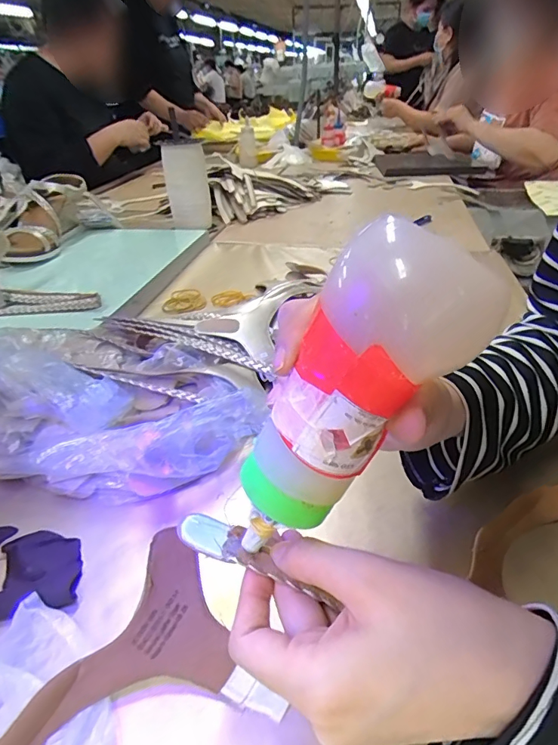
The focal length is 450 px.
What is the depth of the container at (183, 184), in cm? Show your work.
Endpoints: (180, 139), (193, 229)
True size ≈ 17.9 cm
Size in the image = √((193 − 180)² + (229 − 139)²) = 91 px
Distance from the camera = focal length × true size ÷ size in the image = 450 × 17.9 ÷ 91 = 88.5 cm
